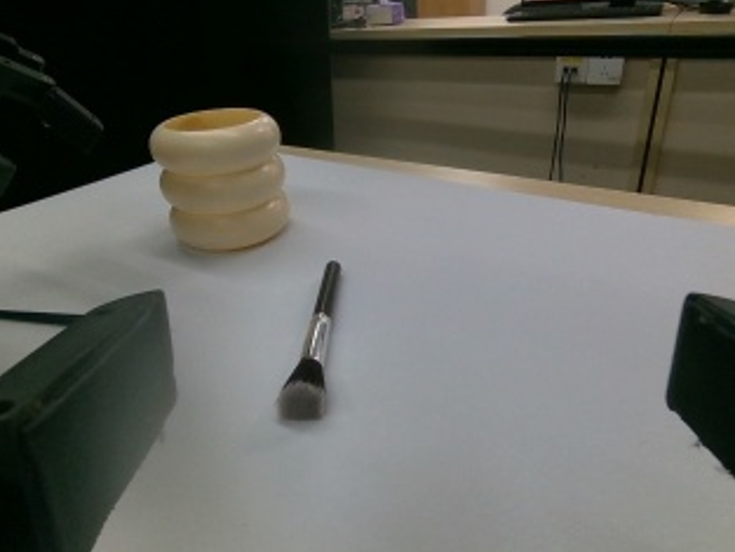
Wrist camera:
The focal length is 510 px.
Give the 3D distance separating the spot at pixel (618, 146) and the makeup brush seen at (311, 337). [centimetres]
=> around 140.8cm
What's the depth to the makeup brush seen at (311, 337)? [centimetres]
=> around 29.3cm
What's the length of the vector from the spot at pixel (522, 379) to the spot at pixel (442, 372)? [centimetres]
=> around 4.1cm
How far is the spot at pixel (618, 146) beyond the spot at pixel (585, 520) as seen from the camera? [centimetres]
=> around 123.2cm
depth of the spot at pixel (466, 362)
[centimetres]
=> around 27.6cm
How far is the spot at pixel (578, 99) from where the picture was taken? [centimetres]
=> around 142.0cm
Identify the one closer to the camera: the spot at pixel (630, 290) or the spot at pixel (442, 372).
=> the spot at pixel (442, 372)
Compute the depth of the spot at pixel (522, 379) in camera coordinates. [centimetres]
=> around 26.2cm
